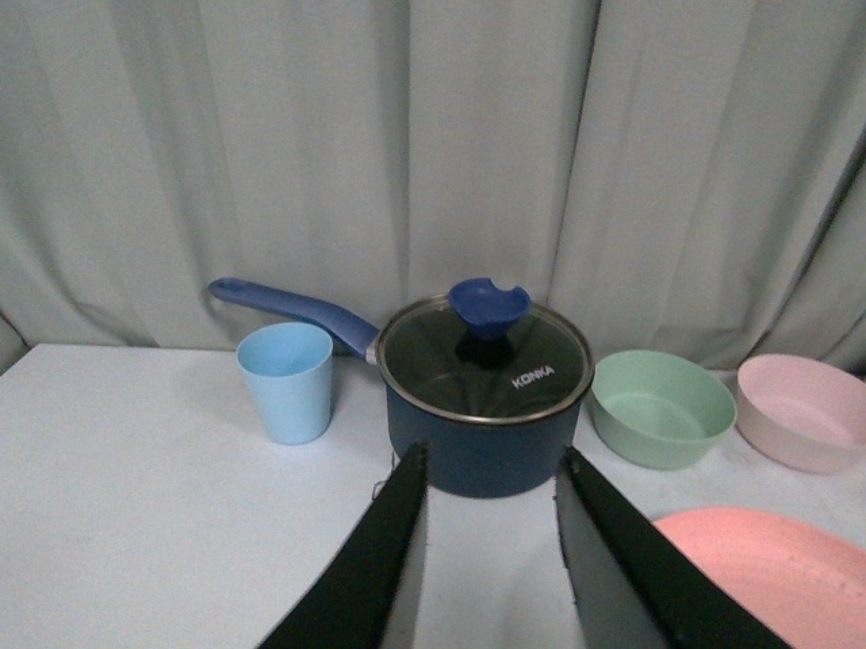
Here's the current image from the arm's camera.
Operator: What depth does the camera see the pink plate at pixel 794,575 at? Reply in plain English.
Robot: 14 inches, roughly.
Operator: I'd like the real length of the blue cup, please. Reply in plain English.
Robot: I'd guess 4 inches.
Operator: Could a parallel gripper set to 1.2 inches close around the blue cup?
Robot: No.
